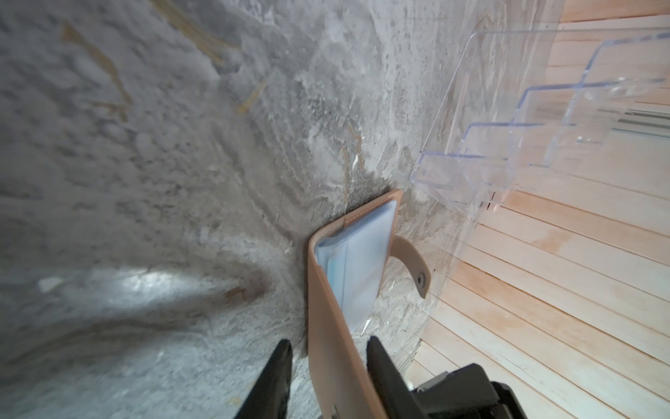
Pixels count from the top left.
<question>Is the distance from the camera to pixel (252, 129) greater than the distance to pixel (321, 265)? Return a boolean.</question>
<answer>false</answer>
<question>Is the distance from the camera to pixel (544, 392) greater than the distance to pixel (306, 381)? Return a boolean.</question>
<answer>true</answer>
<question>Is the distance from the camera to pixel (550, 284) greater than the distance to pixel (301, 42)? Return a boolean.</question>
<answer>true</answer>
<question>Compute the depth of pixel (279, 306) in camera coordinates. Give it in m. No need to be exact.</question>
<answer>0.12</answer>
